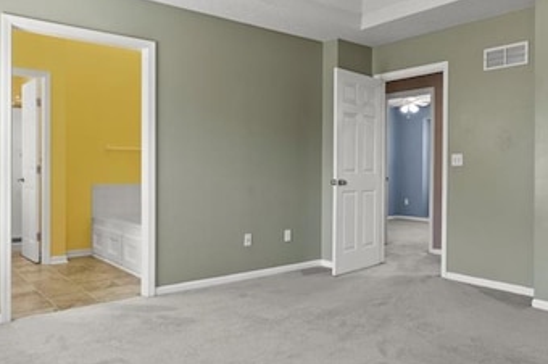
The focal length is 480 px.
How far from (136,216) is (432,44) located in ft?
13.8

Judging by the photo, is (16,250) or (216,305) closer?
(216,305)

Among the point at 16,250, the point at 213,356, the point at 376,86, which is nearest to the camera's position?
the point at 213,356

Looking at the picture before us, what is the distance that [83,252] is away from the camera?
6216mm

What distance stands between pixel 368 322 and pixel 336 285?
1.12 metres

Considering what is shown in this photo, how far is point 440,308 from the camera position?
3.83 metres

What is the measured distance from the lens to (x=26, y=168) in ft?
20.0

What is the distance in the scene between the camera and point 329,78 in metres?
5.45

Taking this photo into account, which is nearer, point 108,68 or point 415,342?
point 415,342

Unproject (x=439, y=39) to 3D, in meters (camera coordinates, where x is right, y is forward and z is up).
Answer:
(1.74, 4.93, 1.50)

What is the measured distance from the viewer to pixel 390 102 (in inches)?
407

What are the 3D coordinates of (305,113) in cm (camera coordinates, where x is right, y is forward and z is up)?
(37, 536, 77)

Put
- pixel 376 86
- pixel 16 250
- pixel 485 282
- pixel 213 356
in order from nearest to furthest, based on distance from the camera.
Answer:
pixel 213 356
pixel 485 282
pixel 376 86
pixel 16 250

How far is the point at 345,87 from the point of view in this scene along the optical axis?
5.05 meters

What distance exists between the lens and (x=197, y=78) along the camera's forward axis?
4518 millimetres

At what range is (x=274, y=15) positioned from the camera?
4.52 m

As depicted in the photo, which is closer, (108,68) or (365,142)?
(365,142)

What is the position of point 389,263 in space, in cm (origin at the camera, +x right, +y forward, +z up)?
(138, 565, -96)

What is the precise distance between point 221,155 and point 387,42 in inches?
94.4

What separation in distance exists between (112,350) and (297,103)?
3.19 meters

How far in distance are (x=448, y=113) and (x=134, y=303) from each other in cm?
349

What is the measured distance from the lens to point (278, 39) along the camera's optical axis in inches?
200

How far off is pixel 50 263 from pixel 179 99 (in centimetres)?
278
